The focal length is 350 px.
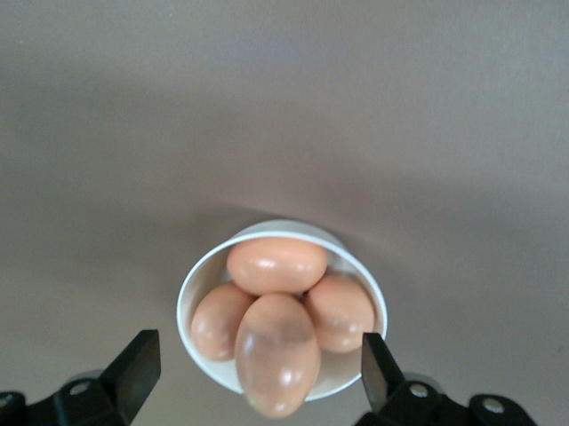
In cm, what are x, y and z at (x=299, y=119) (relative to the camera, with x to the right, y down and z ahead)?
(0.7, -5.5, 19.9)

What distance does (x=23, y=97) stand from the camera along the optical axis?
20.6 centimetres

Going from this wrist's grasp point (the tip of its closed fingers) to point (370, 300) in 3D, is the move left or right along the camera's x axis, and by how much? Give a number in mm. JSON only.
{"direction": "right", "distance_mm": 60}

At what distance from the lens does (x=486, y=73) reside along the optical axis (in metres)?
0.184

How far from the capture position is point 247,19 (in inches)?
7.20

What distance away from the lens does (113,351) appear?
27.3cm

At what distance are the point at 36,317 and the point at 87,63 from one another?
0.198m

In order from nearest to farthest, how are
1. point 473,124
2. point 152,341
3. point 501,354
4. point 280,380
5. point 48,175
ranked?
point 152,341, point 280,380, point 473,124, point 48,175, point 501,354

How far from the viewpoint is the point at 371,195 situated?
213 millimetres

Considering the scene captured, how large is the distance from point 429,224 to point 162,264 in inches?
7.15

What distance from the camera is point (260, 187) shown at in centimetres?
21.6

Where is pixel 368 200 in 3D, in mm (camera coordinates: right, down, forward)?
(51, -9, 214)

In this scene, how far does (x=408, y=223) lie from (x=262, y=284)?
3.92 inches

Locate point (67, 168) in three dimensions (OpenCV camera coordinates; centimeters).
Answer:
(-14.2, -3.0, 22.0)

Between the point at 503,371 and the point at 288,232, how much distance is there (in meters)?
0.204

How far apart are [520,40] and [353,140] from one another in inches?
3.88

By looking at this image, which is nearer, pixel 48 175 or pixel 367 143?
pixel 367 143

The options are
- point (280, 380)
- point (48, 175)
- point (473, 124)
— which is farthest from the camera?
point (48, 175)

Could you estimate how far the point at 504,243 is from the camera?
0.218m

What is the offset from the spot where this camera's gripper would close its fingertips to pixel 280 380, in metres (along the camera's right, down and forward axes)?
(0.008, 0.025, 0.010)

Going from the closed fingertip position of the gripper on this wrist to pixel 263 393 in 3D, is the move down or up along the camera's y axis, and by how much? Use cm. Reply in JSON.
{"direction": "down", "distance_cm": 3.1}

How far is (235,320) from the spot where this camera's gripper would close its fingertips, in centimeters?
3.9

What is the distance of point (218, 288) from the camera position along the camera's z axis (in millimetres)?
208

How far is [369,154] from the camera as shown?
0.204 metres

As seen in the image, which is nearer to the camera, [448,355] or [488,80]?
[488,80]

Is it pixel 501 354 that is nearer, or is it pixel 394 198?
pixel 394 198
